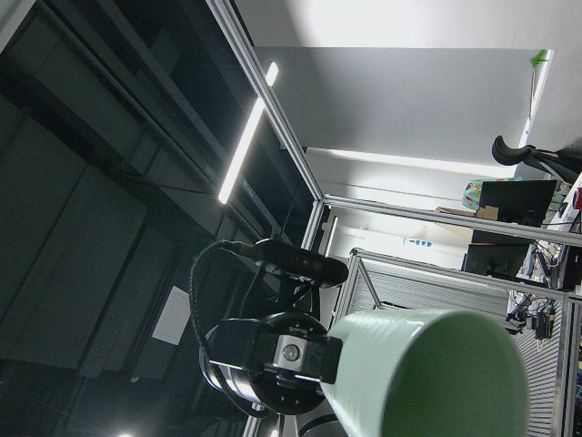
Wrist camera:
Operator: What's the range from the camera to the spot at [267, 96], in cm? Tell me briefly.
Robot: 102 cm from the camera.
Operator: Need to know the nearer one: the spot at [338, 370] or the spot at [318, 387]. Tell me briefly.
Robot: The spot at [338, 370] is in front.
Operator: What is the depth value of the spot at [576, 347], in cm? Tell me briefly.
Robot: Maybe 148 cm.
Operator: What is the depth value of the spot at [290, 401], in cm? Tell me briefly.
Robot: The spot at [290, 401] sits about 30 cm away.
